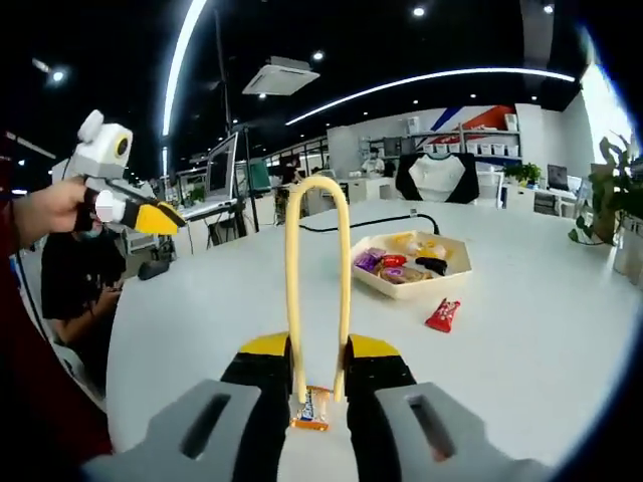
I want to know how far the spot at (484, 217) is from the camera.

Depth: 0.56 meters.

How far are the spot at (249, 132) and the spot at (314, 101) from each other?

Just about 3.09 meters.

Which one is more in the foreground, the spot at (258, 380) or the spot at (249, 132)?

Should be the spot at (258, 380).

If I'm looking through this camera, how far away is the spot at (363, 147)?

It's about 4.98 meters away.

